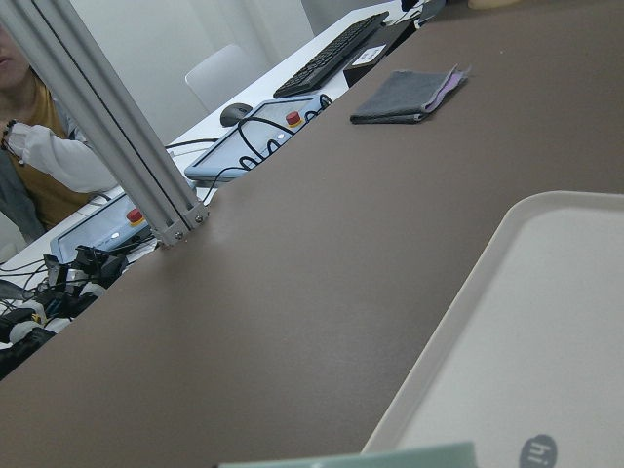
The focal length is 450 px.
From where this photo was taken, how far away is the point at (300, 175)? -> 58.0 cm
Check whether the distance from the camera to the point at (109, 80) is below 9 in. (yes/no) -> no
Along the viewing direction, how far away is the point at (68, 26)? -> 44.2 cm
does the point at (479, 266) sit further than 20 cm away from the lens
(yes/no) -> yes
